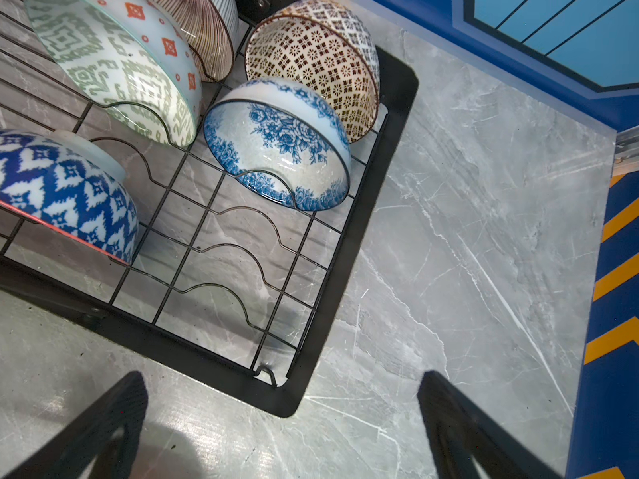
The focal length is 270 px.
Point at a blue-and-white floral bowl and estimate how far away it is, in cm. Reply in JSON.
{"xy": [273, 128], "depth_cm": 24.2}
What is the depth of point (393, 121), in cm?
25.8
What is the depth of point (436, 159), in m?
0.31
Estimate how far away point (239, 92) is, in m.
0.17
